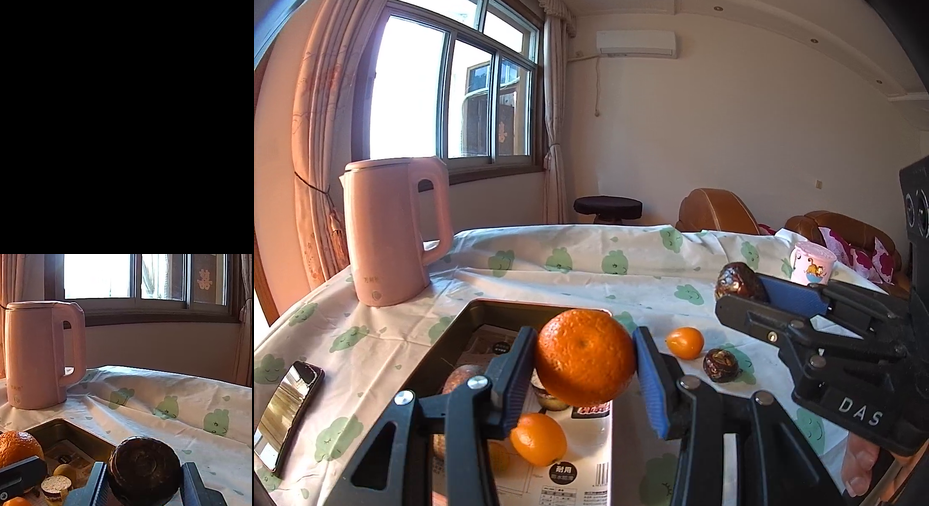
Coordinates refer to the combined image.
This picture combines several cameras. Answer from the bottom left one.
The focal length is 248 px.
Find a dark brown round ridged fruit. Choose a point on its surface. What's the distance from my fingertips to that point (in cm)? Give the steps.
Where the fingertips would meet: at (144, 473), depth ≈ 12.9 cm
Dark brown round ridged fruit: at (143, 480), depth ≈ 10.9 cm
Forward = object depth − fingertip depth = 10.9 − 12.9 = -2.0 cm
Right of the fingertips ≈ 0.0 cm
Down from the fingertips ≈ -0.2 cm
Total distance = √(forward² + right² + down²) = √((-2.0)² + 0.0² + (-0.2)²) = 2.0 cm
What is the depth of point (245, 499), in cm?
24.8
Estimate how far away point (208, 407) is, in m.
0.410
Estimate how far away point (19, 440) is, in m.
0.149
